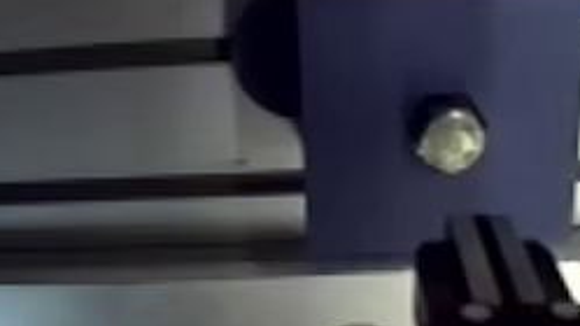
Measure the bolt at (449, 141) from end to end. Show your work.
True size ~ 1.9 cm
Edges: (449, 98), (449, 173)
Size in the image = 173 - 98 = 75 px
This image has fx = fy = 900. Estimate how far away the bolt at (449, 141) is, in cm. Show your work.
Depth = focal length * true size / size in the image = 900 * 1.9 / 75 = 22.8 cm
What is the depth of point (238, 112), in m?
0.303
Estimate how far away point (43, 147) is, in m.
0.306
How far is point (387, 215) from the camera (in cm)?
23.9
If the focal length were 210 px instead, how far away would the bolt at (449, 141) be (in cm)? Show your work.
Depth = focal length * true size / size in the image = 210 * 1.9 / 75 = 5.3 cm
